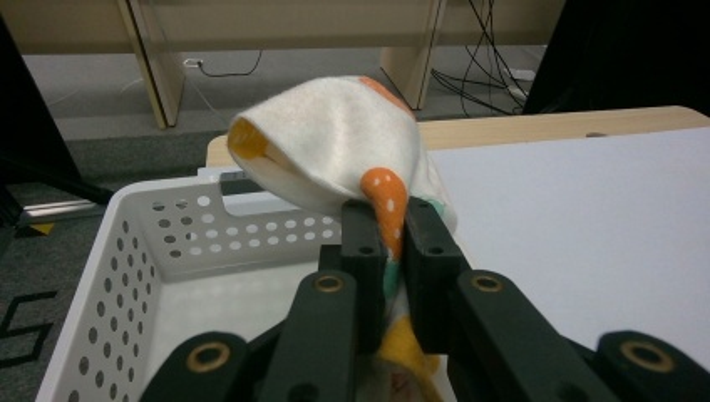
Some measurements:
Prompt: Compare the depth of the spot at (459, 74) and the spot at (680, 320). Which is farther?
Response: spot at (459, 74)

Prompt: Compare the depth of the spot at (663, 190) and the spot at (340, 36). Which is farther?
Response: spot at (340, 36)

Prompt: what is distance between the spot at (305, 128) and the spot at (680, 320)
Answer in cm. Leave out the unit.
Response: 34.5

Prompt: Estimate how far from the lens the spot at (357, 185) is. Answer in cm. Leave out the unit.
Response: 10.7

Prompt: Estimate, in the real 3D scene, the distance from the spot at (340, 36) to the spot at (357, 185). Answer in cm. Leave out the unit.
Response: 166.8

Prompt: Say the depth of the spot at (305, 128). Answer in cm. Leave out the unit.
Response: 11.2

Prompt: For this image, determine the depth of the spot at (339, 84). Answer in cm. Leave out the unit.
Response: 12.6

